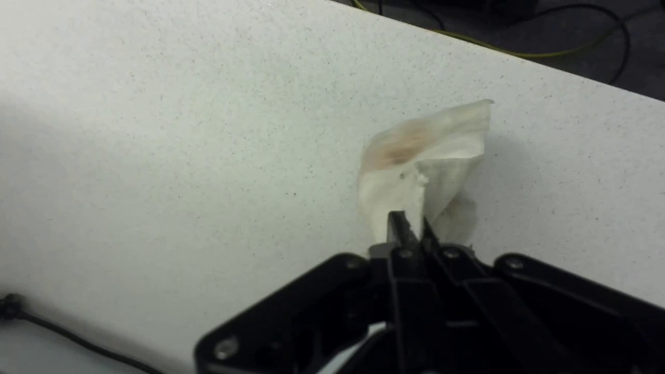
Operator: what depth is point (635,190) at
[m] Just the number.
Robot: 0.448
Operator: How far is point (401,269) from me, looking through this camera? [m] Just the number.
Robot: 0.118
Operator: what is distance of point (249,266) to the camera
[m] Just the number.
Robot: 0.569
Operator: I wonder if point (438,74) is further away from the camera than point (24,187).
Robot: no
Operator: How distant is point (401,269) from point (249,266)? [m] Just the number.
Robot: 0.483
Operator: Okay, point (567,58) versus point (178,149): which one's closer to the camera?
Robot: point (178,149)
